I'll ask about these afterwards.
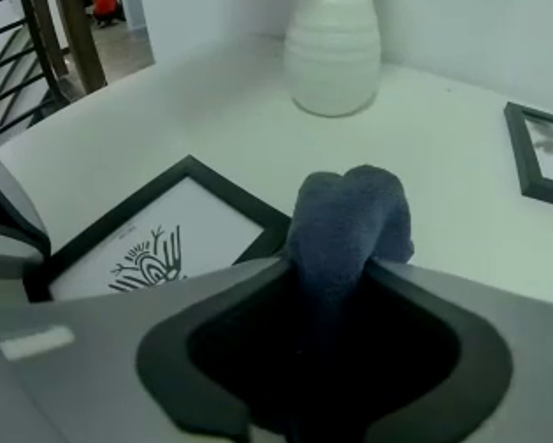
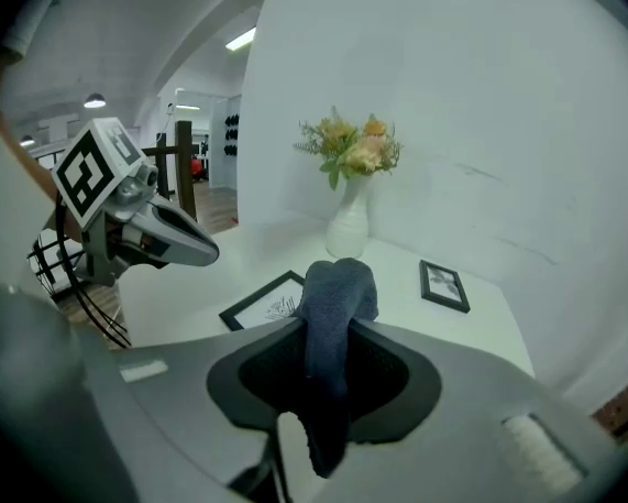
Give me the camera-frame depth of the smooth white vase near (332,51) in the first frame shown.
18.5 centimetres
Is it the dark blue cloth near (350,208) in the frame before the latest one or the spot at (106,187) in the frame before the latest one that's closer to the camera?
the dark blue cloth near (350,208) in the frame before the latest one
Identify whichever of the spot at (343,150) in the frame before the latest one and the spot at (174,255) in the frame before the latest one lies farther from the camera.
the spot at (343,150) in the frame before the latest one
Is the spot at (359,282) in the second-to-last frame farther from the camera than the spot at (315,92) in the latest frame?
nope
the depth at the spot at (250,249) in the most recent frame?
39.3 centimetres
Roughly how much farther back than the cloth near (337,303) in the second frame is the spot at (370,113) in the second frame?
28.0 centimetres
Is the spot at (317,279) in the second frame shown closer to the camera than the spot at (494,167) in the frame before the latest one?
yep
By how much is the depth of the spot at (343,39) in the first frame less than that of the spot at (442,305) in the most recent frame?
10.7 centimetres
